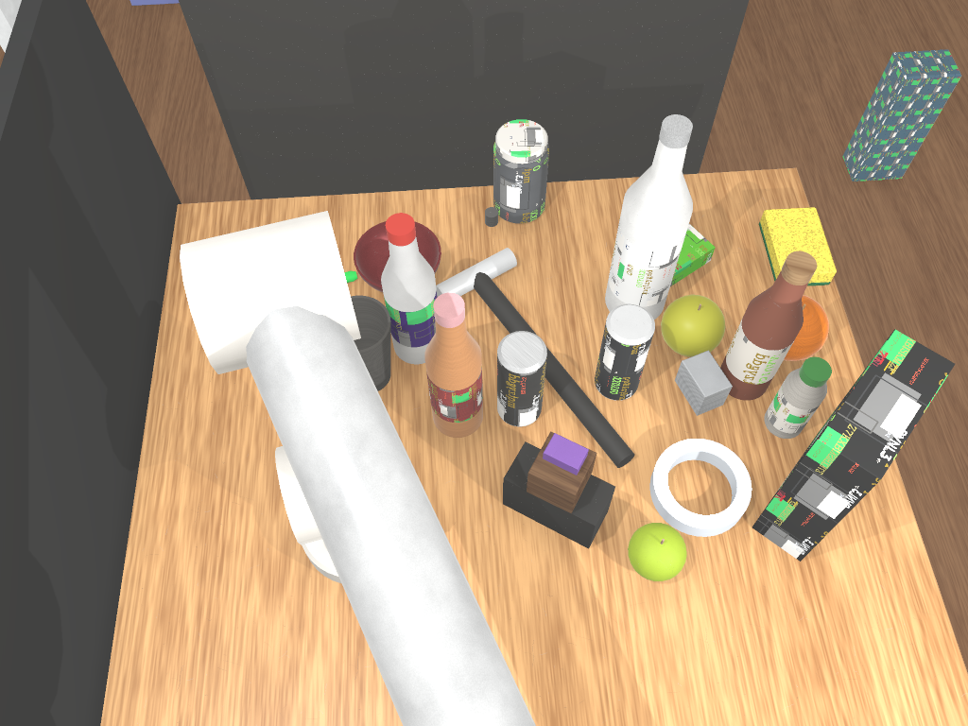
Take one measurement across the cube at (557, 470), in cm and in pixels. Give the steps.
Actual size ≈ 5.5 cm
Edge pixels: (535, 459), (585, 484)
Size in pixels = √((585 − 535)² + (484 − 459)²) = 56 px
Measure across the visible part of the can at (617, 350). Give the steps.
Actual size ≈ 5.1 cm
Edge pixels: (601, 346), (646, 358)
Size in pixels = √((646 − 601)² + (358 − 346)²) = 47 px
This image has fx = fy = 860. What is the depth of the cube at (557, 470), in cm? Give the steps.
Distance from the camera = focal length × actual size / size in pixels = 860 × 5.5 / 56 = 84.5 cm
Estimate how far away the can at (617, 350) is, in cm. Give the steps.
Distance from the camera = focal length × actual size / size in pixels = 860 × 5.1 / 47 = 93.3 cm
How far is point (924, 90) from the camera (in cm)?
216.8
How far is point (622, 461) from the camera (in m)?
0.973
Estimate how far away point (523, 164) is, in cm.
107.5
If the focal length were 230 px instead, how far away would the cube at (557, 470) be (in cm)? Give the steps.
Distance from the camera = focal length × actual size / size in pixels = 230 × 5.5 / 56 = 22.6 cm
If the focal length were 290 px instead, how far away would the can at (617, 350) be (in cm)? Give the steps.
Distance from the camera = focal length × actual size / size in pixels = 290 × 5.1 / 47 = 31.5 cm
